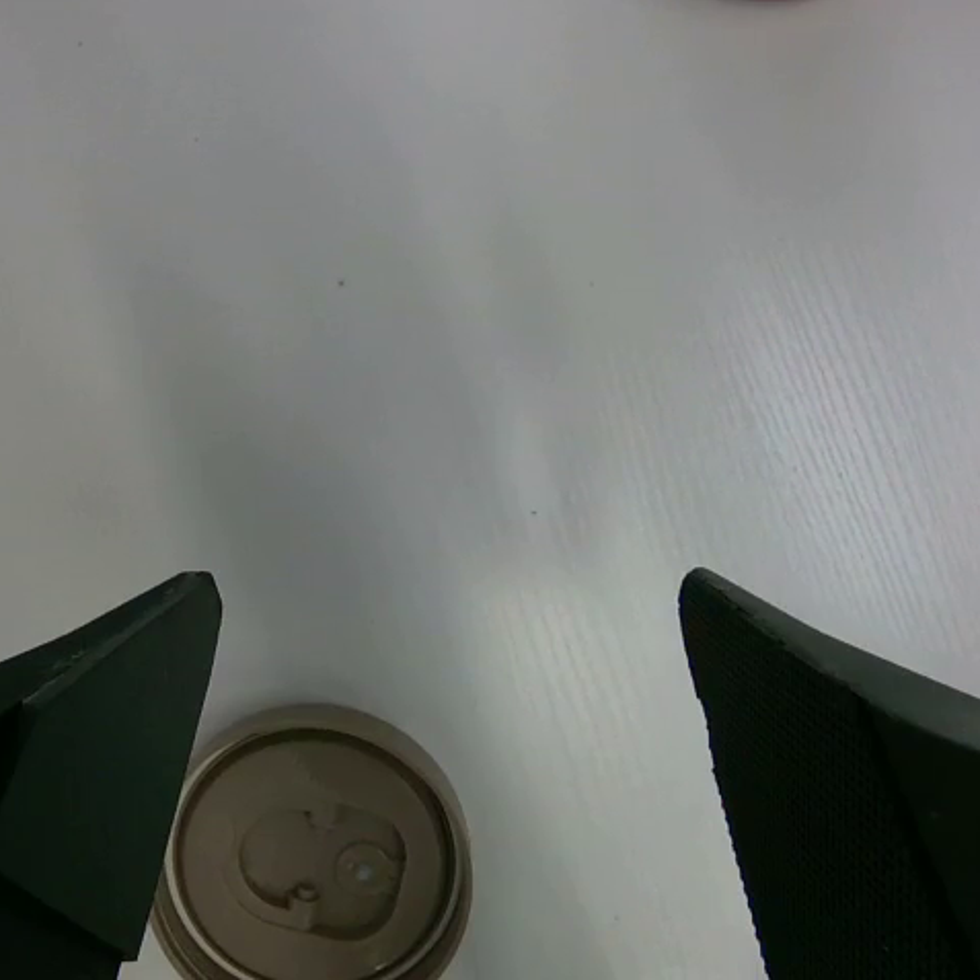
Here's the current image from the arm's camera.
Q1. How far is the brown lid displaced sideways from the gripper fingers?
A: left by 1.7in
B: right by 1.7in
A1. A: left by 1.7in

